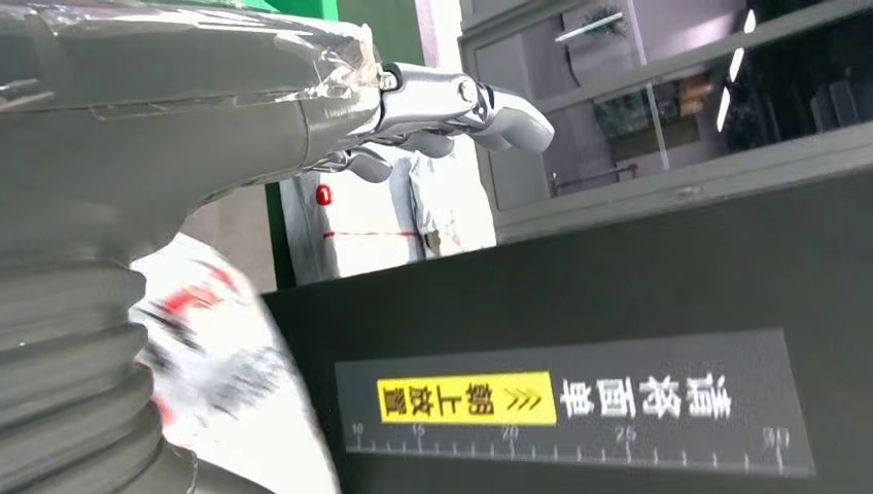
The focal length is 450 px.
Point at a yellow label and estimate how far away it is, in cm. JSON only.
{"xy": [486, 398], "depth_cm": 20.3}
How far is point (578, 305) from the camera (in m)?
0.185
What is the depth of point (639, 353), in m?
0.173
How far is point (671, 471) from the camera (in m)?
0.166
